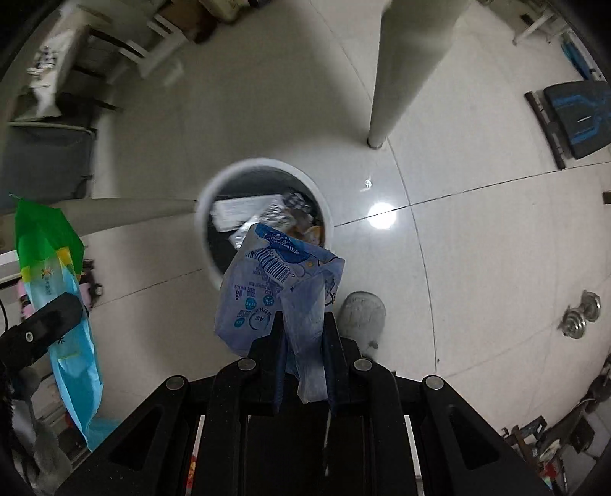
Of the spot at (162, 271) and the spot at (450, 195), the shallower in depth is the spot at (450, 195).
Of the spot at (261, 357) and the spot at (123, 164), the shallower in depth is the spot at (261, 357).
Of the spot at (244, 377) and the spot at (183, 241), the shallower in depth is the spot at (244, 377).
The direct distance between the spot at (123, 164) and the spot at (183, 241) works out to 19.5 in.
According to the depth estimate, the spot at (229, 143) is 24.4 in from the camera.
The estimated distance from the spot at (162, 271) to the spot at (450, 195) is 37.3 in.
